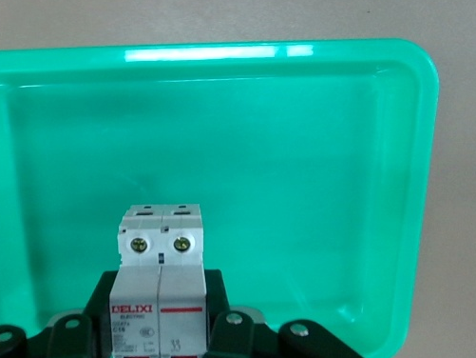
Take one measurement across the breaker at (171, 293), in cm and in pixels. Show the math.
Physical span ≈ 3.5 cm
Endpoints: (111, 293), (205, 293)
Apparent span = 205 - 111 = 94 px
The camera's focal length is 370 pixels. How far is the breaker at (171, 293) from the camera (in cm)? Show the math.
Depth = focal length * physical span / apparent span = 370 * 3.5 / 94 = 13.8 cm
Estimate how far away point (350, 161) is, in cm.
29.0
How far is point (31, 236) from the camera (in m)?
0.297
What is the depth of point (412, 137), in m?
0.258
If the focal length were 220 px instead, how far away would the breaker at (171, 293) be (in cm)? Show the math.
Depth = focal length * physical span / apparent span = 220 * 3.5 / 94 = 8.2 cm
